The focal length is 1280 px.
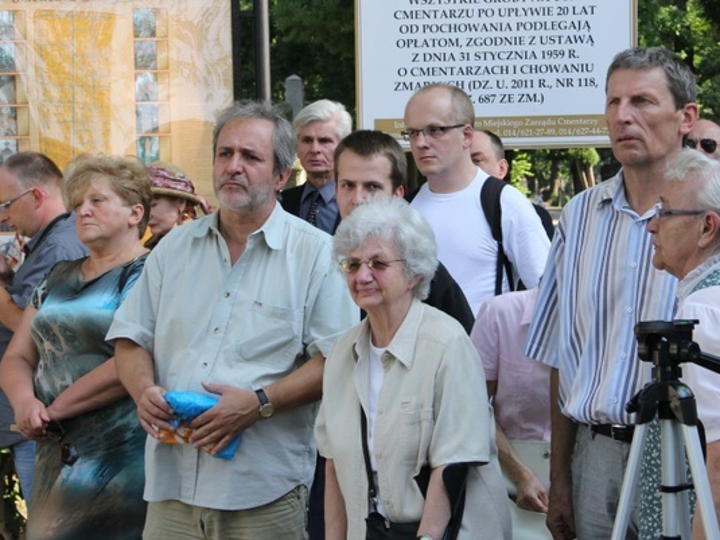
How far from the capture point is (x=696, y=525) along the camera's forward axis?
3179mm

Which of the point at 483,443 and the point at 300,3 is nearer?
the point at 483,443

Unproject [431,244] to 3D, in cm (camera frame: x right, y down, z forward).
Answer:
(23, -8, 402)

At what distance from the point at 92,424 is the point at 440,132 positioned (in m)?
1.88

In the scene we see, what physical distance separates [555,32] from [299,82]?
5.36m

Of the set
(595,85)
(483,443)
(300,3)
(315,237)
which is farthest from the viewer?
(300,3)

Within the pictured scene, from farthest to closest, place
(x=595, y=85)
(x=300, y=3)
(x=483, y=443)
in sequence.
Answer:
1. (x=300, y=3)
2. (x=595, y=85)
3. (x=483, y=443)

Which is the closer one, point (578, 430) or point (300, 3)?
point (578, 430)

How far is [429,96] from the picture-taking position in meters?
5.49

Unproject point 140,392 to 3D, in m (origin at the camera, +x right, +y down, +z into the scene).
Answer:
(-0.74, 0.41, 4.32)

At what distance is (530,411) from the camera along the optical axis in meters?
4.61

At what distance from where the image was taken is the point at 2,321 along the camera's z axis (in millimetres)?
5775

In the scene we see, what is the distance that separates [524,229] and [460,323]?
1.10 m

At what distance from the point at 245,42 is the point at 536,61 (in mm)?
13900

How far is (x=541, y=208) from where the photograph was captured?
641 cm

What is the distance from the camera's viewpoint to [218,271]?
4428mm

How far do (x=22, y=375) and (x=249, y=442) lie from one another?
129 centimetres

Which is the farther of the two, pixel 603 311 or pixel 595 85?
pixel 595 85

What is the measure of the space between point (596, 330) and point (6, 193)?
3252 millimetres

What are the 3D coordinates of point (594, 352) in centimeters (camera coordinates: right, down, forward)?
(72, 25, 393)

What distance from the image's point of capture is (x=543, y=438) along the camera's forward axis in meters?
4.62

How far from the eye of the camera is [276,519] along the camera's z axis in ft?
14.1

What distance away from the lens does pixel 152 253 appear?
4594mm
